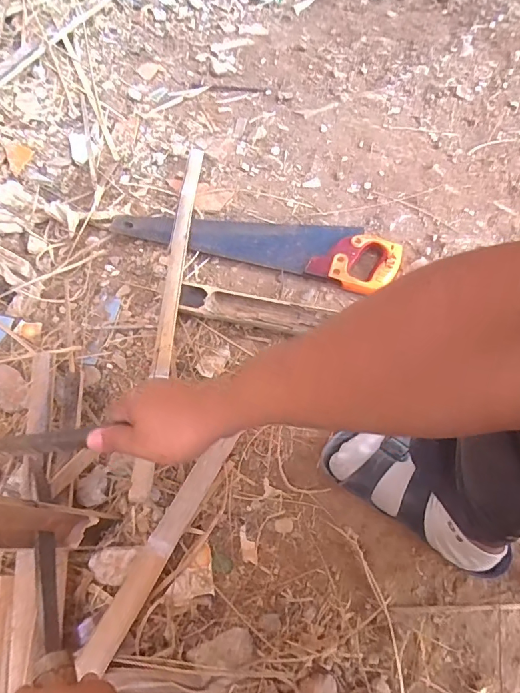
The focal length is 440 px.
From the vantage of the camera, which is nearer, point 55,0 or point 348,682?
point 348,682

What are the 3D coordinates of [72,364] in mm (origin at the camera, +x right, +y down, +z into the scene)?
(-286, 27, 670)

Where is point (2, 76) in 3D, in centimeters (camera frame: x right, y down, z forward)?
(-61.4, -64.2, 104.7)

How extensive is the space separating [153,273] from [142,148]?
14.60 inches

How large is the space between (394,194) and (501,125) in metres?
0.402

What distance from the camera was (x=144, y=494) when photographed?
0.554 meters

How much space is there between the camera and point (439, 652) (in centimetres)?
56.0

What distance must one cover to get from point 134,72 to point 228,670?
127.3 centimetres

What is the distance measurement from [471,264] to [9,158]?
980 millimetres

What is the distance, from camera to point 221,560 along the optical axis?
0.579m

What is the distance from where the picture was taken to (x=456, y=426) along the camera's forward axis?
0.866 feet

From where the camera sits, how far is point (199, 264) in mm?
806

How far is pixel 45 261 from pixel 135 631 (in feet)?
2.078

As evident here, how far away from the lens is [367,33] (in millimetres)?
1244

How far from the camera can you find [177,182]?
885 mm

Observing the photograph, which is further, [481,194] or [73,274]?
[481,194]

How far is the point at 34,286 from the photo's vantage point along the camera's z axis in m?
0.773

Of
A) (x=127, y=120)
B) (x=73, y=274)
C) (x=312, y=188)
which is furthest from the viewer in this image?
(x=127, y=120)

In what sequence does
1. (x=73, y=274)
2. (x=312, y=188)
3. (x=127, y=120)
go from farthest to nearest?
(x=127, y=120)
(x=312, y=188)
(x=73, y=274)

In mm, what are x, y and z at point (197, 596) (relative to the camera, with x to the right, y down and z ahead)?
(-78, 311, 547)

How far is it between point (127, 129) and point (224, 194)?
12.28 inches

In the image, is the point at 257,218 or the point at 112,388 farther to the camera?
the point at 257,218

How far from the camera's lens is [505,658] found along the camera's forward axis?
56.0cm
